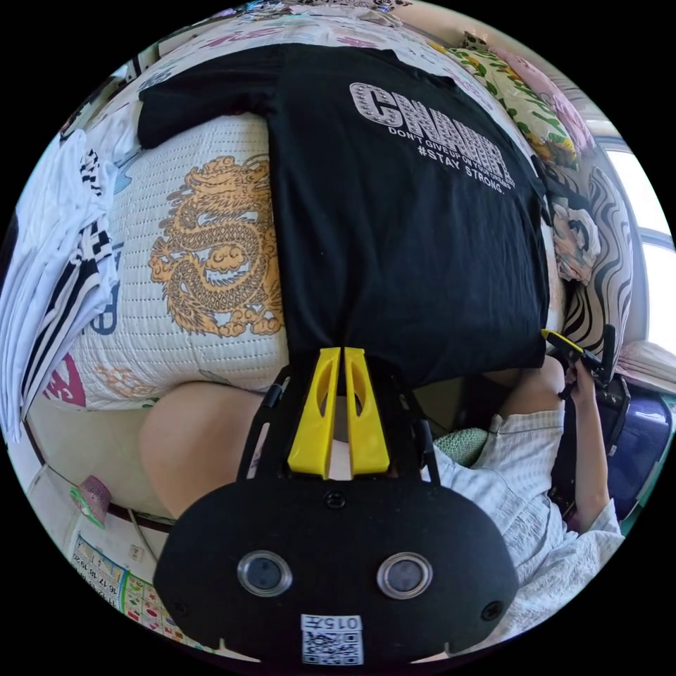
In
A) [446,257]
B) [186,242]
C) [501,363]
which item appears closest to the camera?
[186,242]

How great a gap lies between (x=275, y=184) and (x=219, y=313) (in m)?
0.147

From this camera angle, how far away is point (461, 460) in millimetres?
364

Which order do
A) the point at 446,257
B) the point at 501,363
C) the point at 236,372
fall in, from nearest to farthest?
the point at 236,372 < the point at 446,257 < the point at 501,363

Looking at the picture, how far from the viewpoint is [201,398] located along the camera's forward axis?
0.645 feet

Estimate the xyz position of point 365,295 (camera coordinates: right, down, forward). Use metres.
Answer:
(0.027, -0.058, 0.229)

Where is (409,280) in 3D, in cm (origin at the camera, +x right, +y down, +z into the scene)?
(8.7, -8.3, 24.3)

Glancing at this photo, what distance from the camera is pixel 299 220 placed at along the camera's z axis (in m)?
0.183

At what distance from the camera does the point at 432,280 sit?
0.255 meters

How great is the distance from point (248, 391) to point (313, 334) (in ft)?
0.395

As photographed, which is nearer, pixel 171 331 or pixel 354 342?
pixel 171 331

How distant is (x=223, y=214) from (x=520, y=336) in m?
0.617

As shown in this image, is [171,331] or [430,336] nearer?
[171,331]

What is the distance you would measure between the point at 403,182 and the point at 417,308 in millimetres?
182

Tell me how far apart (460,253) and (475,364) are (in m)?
0.226

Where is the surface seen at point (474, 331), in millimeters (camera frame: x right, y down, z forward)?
(237, -23, 310)

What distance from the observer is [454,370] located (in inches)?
13.47

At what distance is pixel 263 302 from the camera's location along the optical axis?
7.59 inches

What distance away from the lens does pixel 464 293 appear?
281mm

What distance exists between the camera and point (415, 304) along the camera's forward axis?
0.255m

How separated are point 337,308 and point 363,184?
16.3cm

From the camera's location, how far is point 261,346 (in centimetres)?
20.4

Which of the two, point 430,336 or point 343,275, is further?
point 430,336
